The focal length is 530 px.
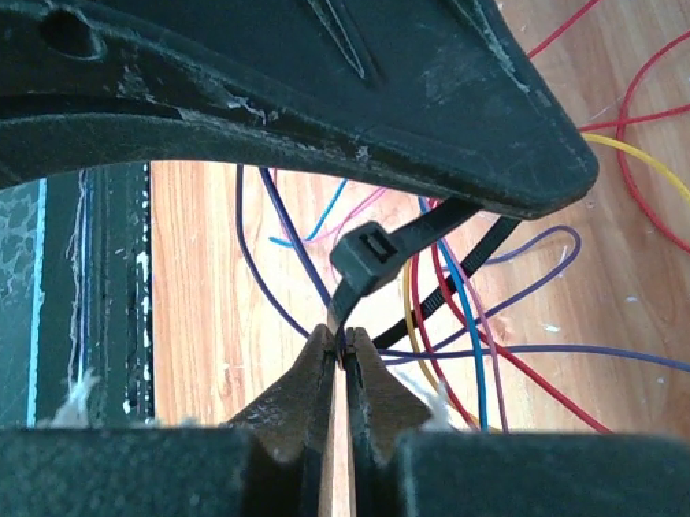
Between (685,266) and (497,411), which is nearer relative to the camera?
(685,266)

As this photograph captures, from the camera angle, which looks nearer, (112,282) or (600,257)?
(600,257)

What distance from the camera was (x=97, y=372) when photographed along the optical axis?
0.35 m

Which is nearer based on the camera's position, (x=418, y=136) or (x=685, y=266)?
(x=418, y=136)

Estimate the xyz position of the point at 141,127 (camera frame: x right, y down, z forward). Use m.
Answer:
(-0.037, -0.024, 0.098)

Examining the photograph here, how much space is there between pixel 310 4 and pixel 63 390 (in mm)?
357

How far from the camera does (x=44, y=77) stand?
0.08 metres

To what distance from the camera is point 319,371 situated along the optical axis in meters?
0.11

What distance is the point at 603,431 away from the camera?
18.7 cm

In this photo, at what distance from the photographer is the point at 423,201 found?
23.9 cm

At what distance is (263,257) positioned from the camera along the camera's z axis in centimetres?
28.8

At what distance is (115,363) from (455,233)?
235 millimetres

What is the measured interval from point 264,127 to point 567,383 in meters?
0.16

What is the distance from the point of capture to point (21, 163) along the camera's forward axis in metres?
0.10

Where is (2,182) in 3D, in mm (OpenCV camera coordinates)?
(-71, -16, 109)

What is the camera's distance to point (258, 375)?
274 mm

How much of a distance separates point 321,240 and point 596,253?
12.8 centimetres

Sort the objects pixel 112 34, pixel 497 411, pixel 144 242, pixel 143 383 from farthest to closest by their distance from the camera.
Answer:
1. pixel 144 242
2. pixel 143 383
3. pixel 497 411
4. pixel 112 34

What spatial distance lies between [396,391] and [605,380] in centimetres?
12.8

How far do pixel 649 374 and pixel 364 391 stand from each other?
13.6 cm

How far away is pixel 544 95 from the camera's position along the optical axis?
3.30 inches

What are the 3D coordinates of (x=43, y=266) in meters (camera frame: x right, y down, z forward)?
(-0.231, 0.006, 0.405)

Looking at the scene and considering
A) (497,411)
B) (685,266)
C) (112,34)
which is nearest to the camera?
(112,34)
